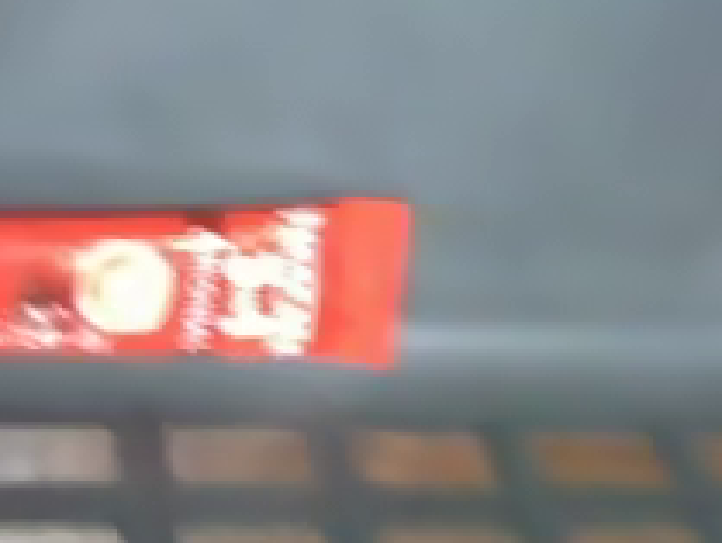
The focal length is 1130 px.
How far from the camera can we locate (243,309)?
0.686 ft

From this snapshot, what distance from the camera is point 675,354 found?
0.814 feet

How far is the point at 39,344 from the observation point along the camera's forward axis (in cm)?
20.1

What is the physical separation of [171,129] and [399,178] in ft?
0.144

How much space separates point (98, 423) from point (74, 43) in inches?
2.78

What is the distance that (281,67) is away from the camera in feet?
0.636

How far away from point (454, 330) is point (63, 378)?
0.078m

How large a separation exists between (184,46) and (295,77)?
0.020 metres

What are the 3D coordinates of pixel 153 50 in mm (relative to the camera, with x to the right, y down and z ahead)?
(-35, -37, 186)

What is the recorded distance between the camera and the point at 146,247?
0.197 meters

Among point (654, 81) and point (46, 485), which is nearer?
point (46, 485)

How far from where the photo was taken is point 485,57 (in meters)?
0.202

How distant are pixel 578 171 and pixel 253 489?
85 millimetres

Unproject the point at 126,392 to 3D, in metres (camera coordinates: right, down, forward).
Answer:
(-0.045, 0.023, 0.210)

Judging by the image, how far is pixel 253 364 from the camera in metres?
0.216

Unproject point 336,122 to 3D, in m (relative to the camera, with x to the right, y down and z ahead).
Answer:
(-0.005, -0.027, 0.202)

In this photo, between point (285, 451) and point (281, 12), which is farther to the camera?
point (285, 451)

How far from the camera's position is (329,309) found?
0.215 metres

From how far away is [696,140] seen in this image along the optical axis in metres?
0.223
